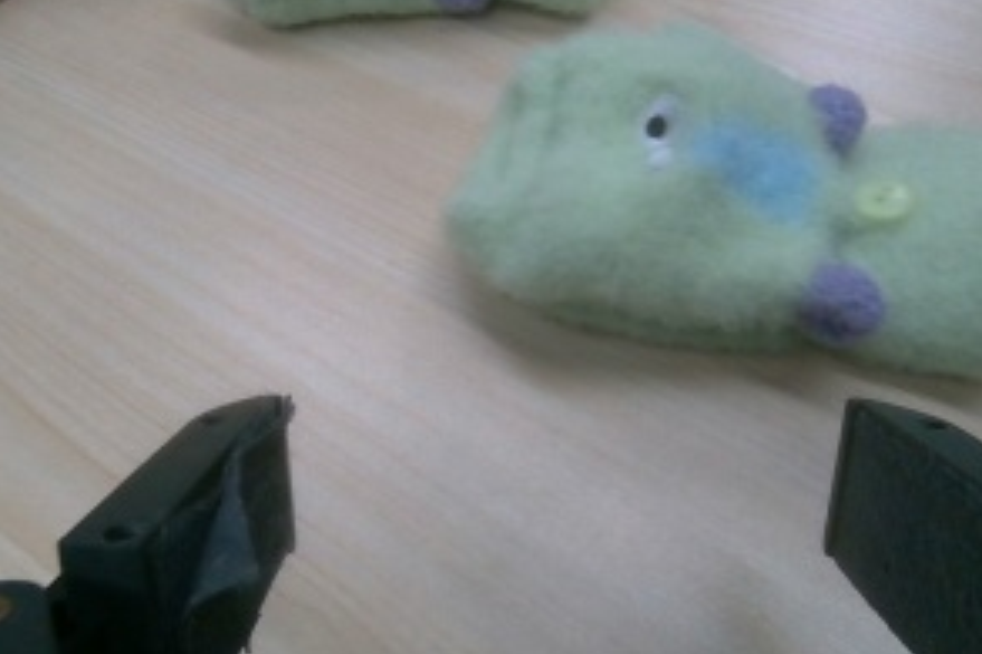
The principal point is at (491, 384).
Q1. Report the vector from the camera to the yellow button as three numbers in millimetres, with axes x right, y down, z forward.
A1. (81, -39, 149)

Q2. Determine the 3D coordinates of the small purple pompom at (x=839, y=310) in the camera frame, defined as x right, y down, z forward, and express them in millimetres.
A2. (65, -14, 136)

Q3. What are the camera-frame x, y, z coordinates of the fluffy pale green sock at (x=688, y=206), in millimetres? The axes are x right, y down, z forward.
A3. (38, -34, 138)

